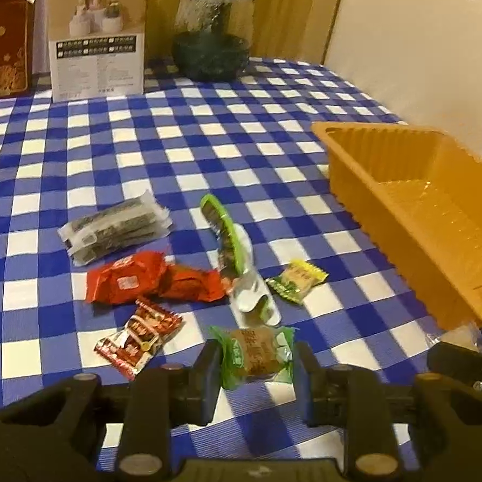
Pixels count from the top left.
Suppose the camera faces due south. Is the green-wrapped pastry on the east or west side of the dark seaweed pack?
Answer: west
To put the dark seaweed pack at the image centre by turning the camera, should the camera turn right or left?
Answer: left
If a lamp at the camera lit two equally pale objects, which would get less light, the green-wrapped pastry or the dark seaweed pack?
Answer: the dark seaweed pack
